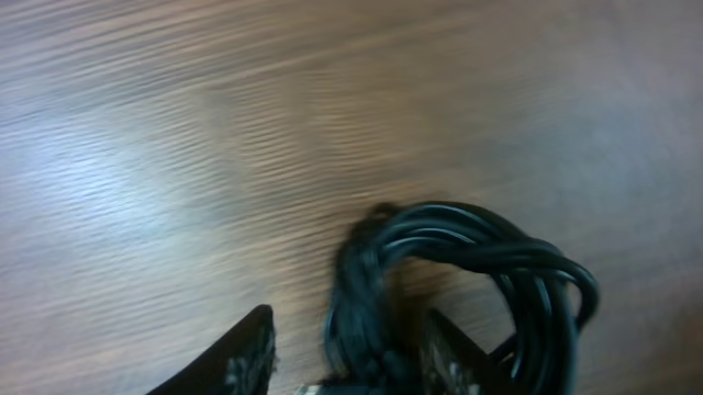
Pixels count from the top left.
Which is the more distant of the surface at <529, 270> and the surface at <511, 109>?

the surface at <511, 109>

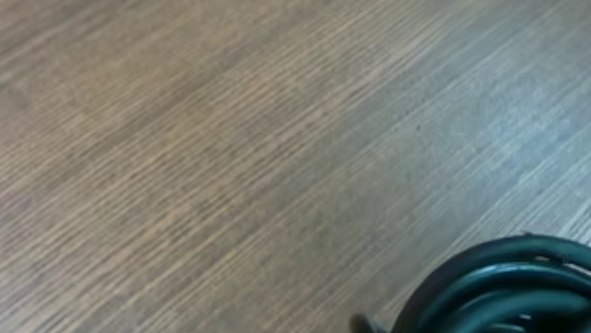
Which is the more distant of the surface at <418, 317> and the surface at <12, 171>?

the surface at <12, 171>

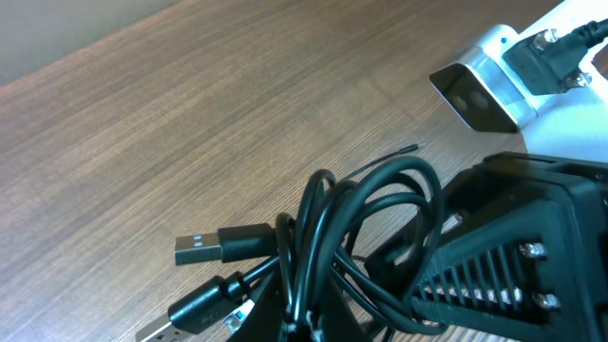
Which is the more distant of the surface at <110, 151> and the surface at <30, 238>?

the surface at <110, 151>

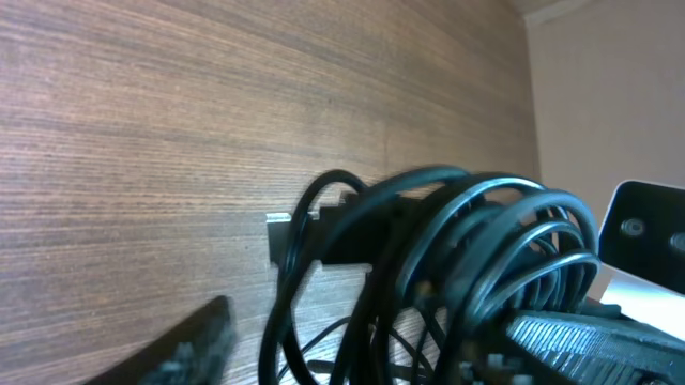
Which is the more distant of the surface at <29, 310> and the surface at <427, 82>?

the surface at <427, 82>

